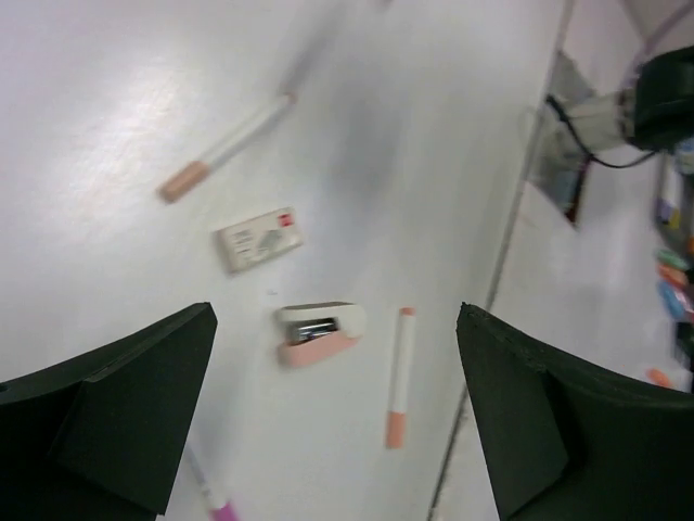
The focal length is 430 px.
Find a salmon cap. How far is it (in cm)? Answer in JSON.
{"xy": [397, 430], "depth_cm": 37.6}
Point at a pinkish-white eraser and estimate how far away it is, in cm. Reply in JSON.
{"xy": [257, 238], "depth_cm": 29.3}
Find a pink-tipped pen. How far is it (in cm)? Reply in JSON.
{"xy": [209, 494], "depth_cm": 28.0}
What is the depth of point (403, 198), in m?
0.392
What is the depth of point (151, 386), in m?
0.104
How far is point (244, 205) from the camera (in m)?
0.303
